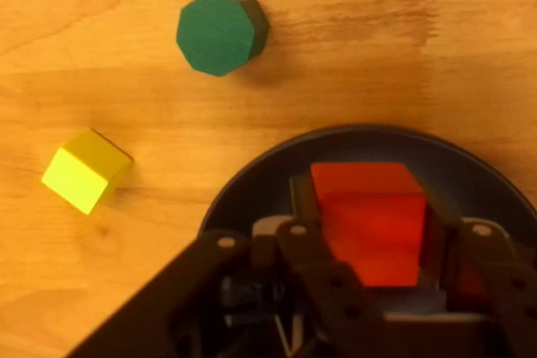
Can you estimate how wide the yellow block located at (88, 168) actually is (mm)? Around 38 mm across.
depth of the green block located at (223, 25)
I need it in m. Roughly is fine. 0.23 m from the camera.
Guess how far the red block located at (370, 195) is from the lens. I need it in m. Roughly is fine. About 0.15 m from the camera.
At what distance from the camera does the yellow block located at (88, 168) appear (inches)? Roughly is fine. Roughly 11 in.
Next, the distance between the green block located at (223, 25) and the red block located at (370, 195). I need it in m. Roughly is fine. About 0.12 m.
